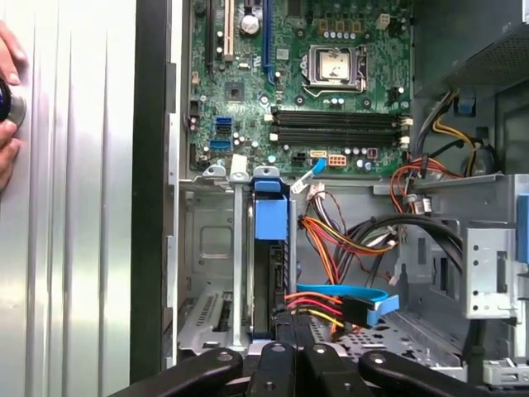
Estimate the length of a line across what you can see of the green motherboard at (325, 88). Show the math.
True size ≈ 24.3 cm
Edge pixels: (191, 88), (410, 88)
Apparent size = 410 - 191 = 219 px
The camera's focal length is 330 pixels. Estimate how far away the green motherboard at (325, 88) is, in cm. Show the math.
Distance from the camera = focal length × true size / apparent size = 330 × 24.3 / 219 = 36.6 cm
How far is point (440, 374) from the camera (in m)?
0.10
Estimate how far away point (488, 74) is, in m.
0.31
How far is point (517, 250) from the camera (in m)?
0.22
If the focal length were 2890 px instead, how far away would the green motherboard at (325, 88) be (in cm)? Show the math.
Distance from the camera = focal length × true size / apparent size = 2890 × 24.3 / 219 = 320.7 cm
